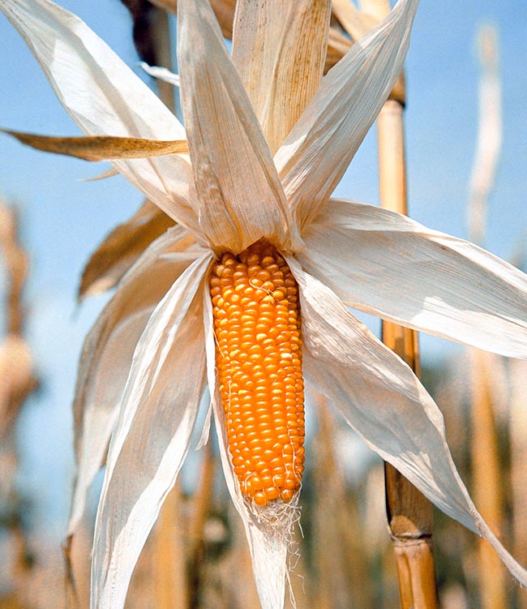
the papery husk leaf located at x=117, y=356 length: 18 cm
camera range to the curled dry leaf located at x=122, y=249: 55 cm
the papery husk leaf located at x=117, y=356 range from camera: 51 cm
